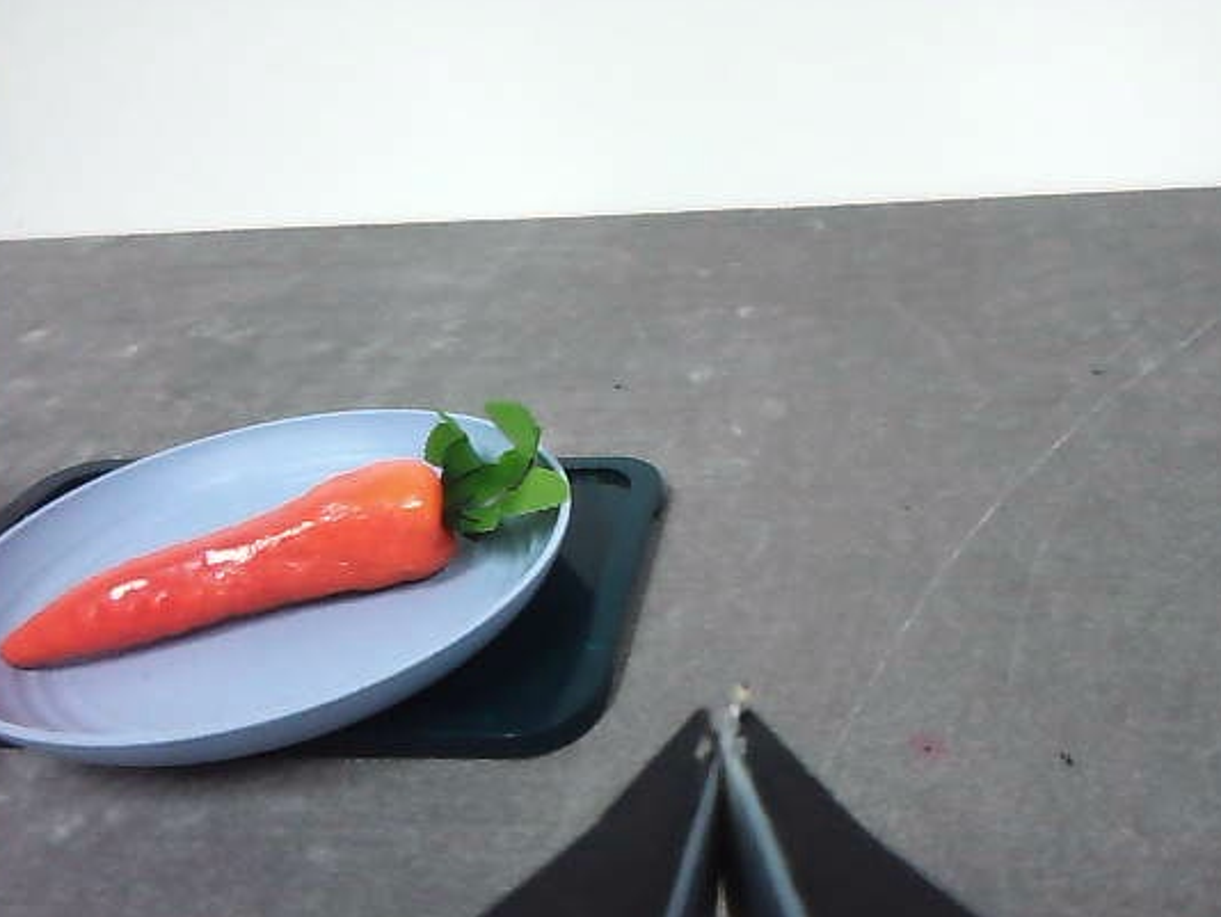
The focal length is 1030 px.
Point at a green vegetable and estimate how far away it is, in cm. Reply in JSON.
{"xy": [488, 492], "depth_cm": 35.3}
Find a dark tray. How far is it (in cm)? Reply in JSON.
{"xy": [533, 689], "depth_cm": 30.9}
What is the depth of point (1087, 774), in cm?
27.5
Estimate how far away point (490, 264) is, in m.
0.67
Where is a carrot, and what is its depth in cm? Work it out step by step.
Pixel: (376, 527)
Opposite edges: (76, 660), (535, 449)
Span in the image = √((535 - 76)² + (660 - 449)²) = 505 px
Real span ≈ 15.7 cm
Distance from the camera = focal length × real span / span in the image = 1030 × 15.7 / 505 = 32.0 cm
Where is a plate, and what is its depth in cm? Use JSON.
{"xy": [289, 675], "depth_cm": 31.7}
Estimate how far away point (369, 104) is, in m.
0.70
